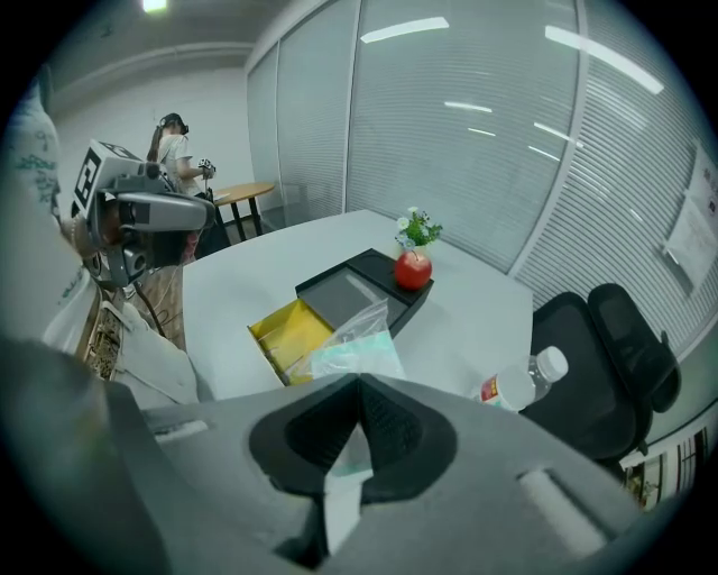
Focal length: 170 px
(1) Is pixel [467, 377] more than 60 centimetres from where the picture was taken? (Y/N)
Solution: N
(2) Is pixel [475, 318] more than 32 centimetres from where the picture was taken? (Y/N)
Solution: Y
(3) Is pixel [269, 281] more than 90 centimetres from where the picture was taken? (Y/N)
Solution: N
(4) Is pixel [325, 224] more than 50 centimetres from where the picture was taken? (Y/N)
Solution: Y
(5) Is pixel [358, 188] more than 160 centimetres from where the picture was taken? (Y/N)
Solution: N
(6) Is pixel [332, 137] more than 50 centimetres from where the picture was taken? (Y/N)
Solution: Y
